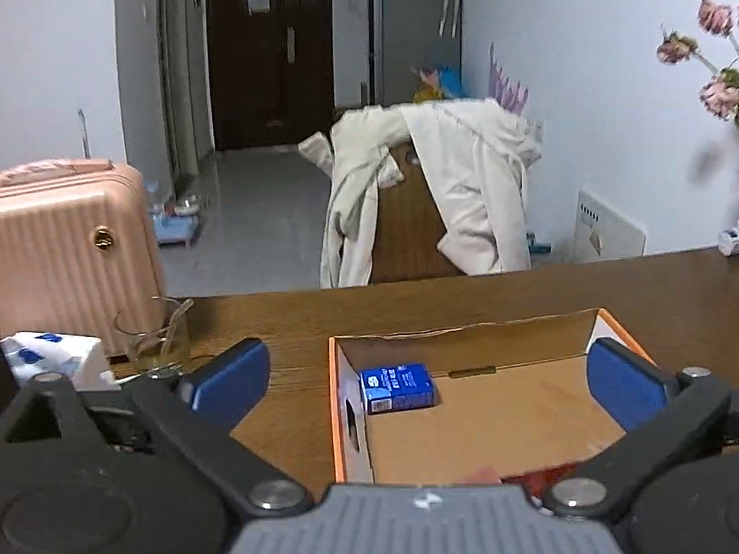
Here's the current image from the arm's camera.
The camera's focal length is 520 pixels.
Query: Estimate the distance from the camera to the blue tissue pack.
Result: 538 mm.
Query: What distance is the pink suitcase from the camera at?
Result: 502 mm.
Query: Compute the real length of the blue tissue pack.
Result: 78 mm.
